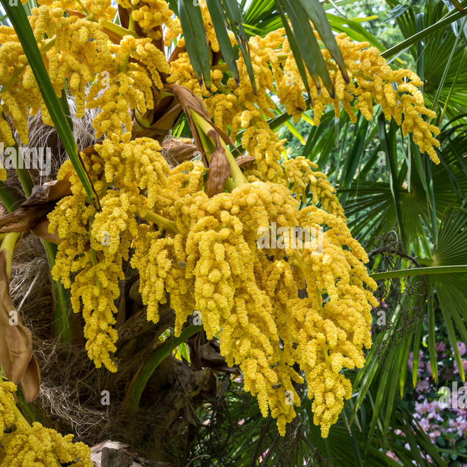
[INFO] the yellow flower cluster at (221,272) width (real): 35.4 centimetres
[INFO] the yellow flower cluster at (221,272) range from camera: 106.4 centimetres
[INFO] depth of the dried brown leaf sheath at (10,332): 120.7 centimetres
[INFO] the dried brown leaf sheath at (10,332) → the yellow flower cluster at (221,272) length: 33.6 centimetres
